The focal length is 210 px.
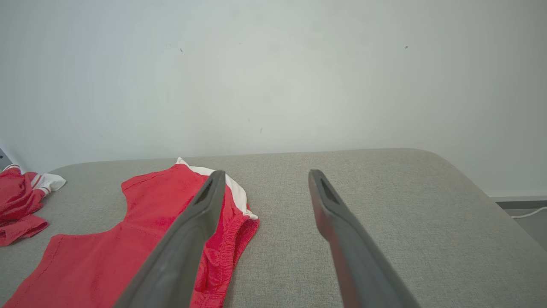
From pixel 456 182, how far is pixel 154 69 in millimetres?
733

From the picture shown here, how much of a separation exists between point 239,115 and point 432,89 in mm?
509

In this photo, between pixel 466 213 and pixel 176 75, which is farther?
pixel 176 75

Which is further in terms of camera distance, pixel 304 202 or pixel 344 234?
pixel 304 202

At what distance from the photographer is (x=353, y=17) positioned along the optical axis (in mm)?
464

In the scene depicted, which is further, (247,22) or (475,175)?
(475,175)

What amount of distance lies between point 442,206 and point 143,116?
2.485 ft

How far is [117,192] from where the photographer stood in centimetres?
40.0

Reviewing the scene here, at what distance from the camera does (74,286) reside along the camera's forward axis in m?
0.245

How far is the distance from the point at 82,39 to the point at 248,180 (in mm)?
613

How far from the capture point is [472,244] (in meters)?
0.253

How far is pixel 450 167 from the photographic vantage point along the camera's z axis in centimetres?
40.0

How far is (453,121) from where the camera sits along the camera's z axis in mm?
545

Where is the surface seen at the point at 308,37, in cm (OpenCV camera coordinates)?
(8.6, -27.2, 49.2)

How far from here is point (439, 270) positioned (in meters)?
0.228

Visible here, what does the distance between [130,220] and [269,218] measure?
0.214 m

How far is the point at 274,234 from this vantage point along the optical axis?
283 mm

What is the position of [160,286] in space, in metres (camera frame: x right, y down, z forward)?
(-0.030, 0.036, 0.055)

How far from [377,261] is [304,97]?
0.533 m

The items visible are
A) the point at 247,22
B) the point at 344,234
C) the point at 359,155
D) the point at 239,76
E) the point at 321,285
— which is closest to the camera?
the point at 344,234

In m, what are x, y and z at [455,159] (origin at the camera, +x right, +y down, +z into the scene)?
(0.534, 0.019, 0.594)

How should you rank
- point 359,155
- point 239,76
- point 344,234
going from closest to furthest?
1. point 344,234
2. point 359,155
3. point 239,76

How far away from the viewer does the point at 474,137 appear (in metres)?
0.557
